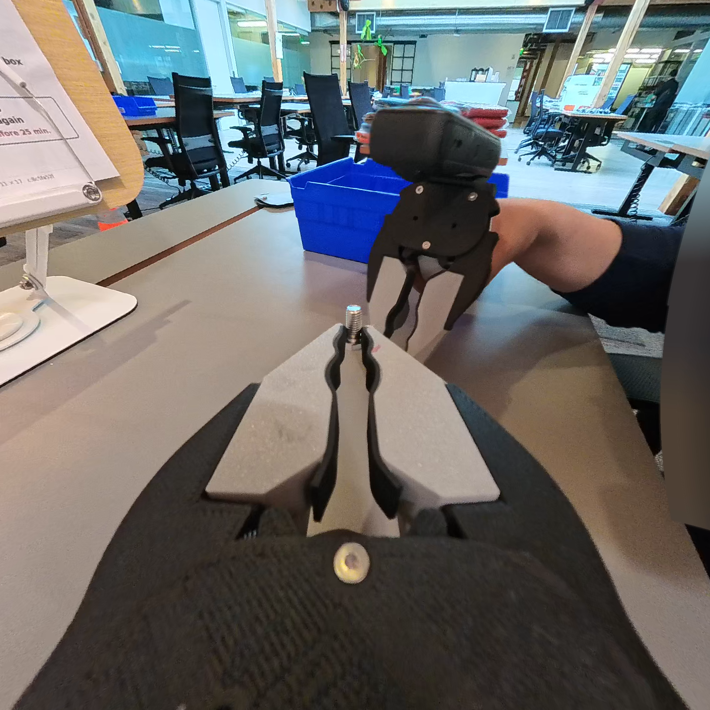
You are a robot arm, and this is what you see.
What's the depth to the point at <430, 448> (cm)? 7.4 cm
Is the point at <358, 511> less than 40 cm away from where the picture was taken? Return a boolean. True
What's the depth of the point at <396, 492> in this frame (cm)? 7.0 cm
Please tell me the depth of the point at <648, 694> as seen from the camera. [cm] 4.0 cm
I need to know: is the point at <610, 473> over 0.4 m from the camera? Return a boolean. False
